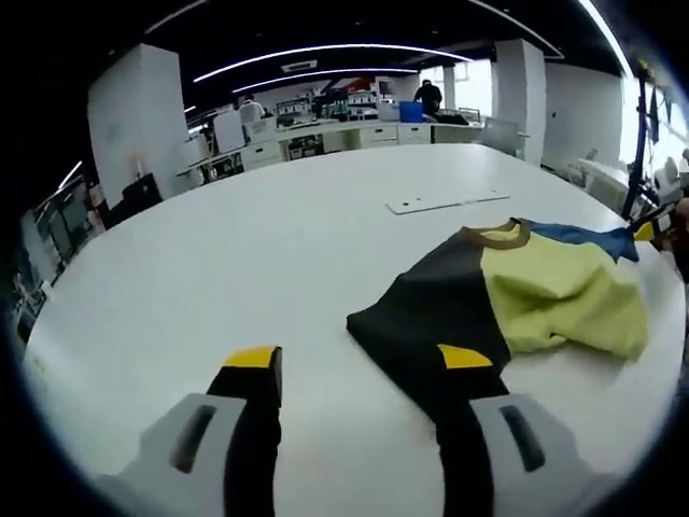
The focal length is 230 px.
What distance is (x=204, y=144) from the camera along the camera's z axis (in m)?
1.617

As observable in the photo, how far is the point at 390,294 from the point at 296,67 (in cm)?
612.1

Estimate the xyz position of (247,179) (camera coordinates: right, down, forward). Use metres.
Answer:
(-0.384, -0.269, 0.716)

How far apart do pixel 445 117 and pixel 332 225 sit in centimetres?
260.3

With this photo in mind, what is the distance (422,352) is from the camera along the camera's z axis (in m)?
0.151

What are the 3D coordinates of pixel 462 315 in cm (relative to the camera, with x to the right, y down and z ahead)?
(9.1, 5.1, 17.4)

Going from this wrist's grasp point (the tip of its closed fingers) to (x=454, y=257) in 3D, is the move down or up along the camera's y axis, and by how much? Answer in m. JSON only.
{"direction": "up", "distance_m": 0.047}

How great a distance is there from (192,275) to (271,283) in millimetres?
158

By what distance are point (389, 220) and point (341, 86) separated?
253.03 inches

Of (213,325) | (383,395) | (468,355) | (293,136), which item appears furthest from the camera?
(293,136)

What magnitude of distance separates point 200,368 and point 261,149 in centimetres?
198.8

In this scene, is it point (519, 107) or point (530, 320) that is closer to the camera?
point (530, 320)

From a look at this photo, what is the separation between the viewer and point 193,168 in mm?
1613

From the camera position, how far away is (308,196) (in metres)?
0.482

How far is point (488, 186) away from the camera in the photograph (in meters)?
0.460

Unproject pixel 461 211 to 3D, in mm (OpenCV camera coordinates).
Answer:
(189, -76, 368)

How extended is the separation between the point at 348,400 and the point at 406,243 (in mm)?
214

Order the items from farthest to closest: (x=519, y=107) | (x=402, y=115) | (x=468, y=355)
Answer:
(x=519, y=107) → (x=402, y=115) → (x=468, y=355)

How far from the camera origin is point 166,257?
344mm

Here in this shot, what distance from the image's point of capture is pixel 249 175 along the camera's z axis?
767 mm

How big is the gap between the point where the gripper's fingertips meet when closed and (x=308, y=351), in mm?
79

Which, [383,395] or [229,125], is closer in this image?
[383,395]

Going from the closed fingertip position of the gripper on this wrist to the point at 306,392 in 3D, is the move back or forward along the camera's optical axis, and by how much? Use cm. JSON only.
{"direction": "forward", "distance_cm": 2.9}

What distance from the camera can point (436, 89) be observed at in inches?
124.90

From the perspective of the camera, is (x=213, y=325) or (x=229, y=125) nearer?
(x=213, y=325)

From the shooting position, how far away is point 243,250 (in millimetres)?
329

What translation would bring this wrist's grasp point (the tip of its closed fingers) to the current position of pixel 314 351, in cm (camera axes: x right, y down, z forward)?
(-3.2, 3.4, 6.0)
